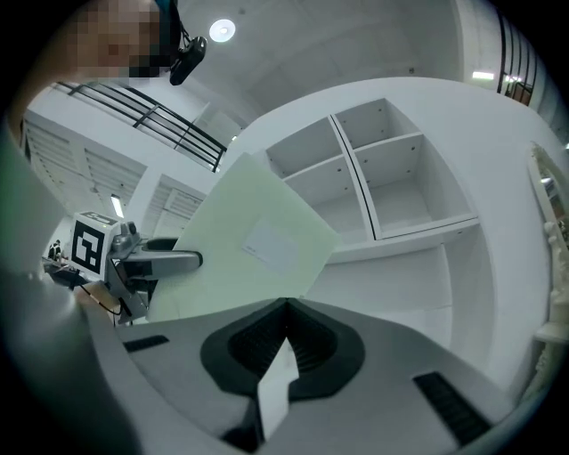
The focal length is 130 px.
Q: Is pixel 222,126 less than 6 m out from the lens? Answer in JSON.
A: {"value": true}
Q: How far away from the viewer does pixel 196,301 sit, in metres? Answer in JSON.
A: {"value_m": 0.16}
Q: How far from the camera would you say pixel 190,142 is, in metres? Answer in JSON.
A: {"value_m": 1.81}
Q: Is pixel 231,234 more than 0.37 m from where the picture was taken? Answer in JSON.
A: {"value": false}
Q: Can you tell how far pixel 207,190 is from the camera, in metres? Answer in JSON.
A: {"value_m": 1.79}
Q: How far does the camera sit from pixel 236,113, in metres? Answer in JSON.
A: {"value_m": 2.66}
